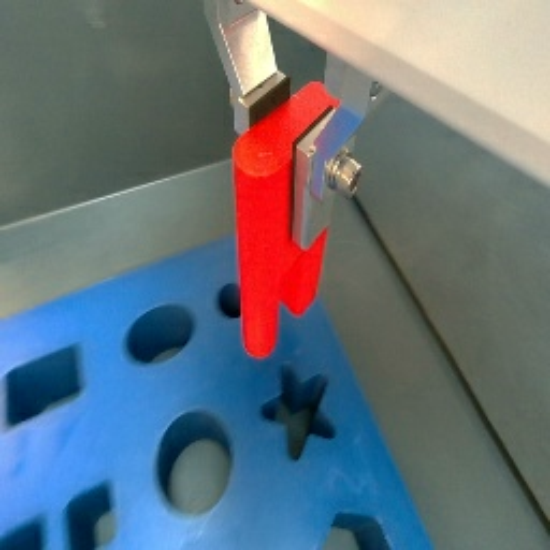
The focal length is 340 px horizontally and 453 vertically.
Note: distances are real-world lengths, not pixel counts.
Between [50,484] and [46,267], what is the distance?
16.7 cm

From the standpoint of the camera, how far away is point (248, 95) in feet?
0.409

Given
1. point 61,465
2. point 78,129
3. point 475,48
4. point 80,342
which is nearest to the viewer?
point 475,48

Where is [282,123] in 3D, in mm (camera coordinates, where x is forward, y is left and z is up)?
(127, -5, 43)

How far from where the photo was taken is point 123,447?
188 millimetres

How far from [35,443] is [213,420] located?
3.88 inches

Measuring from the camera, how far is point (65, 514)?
172mm

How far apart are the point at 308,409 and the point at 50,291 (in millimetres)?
227

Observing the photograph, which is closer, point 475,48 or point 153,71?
point 475,48

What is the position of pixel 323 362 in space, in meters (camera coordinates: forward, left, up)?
(0.223, -0.036, -0.044)

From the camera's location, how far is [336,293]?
0.309 meters

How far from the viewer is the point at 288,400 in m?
0.244

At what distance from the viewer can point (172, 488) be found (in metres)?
0.222

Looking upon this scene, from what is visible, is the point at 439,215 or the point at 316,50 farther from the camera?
the point at 316,50

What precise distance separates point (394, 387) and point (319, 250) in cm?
14.7

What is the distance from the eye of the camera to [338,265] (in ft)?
1.063

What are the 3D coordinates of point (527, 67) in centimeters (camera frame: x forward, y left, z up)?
(5.5, -4.3, 2.6)

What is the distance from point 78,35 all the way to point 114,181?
10.0cm

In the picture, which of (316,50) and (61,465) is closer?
(61,465)

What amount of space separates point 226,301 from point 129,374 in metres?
0.077

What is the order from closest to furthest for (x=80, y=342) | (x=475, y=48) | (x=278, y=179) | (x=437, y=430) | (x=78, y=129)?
1. (x=475, y=48)
2. (x=278, y=179)
3. (x=80, y=342)
4. (x=437, y=430)
5. (x=78, y=129)

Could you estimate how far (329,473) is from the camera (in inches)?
7.57

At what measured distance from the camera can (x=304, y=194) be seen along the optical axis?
122mm
